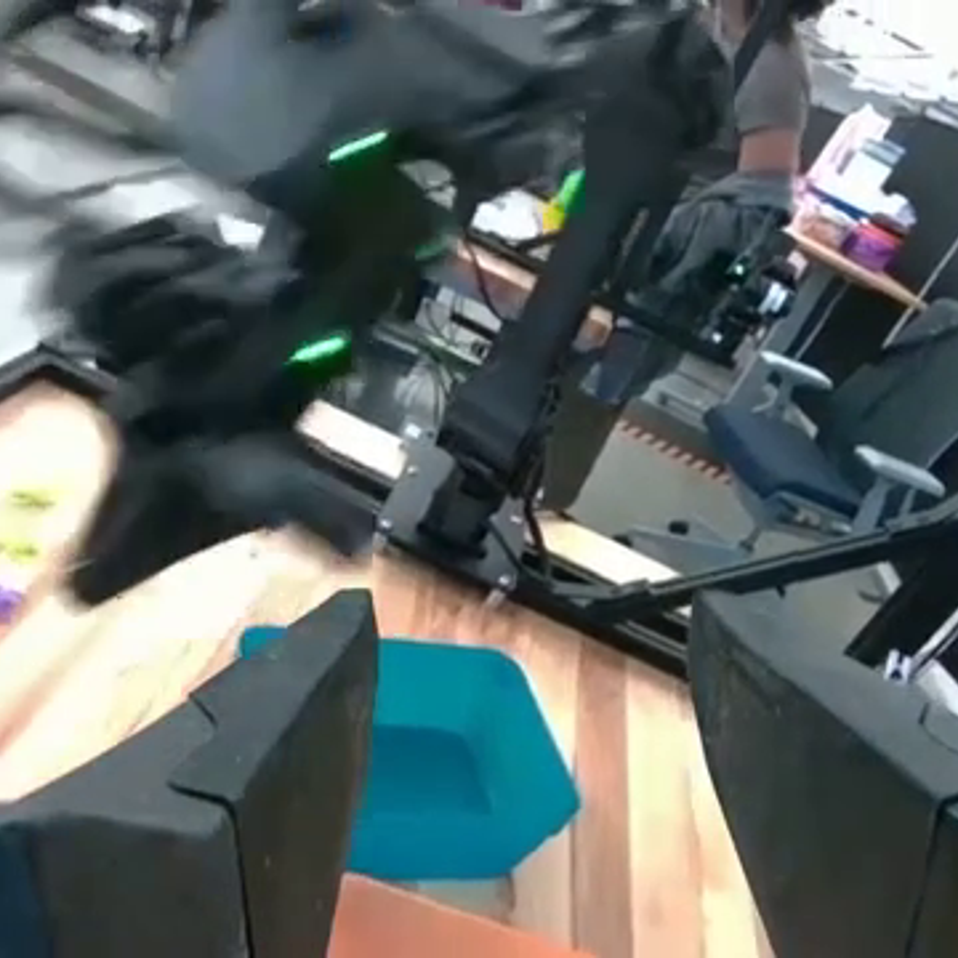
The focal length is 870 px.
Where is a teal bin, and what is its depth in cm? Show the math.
Location: (467, 682)
Opposite edges: (456, 879), (491, 651)
Span in the image = sqrt((491 - 456)^2 + (879 - 651)^2) = 231 px
Real span: about 13.9 cm
Distance from the camera = focal length * real span / span in the image = 870 * 13.9 / 231 = 52.4 cm
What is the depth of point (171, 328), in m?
0.288
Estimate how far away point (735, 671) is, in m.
0.090
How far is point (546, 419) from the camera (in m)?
0.671
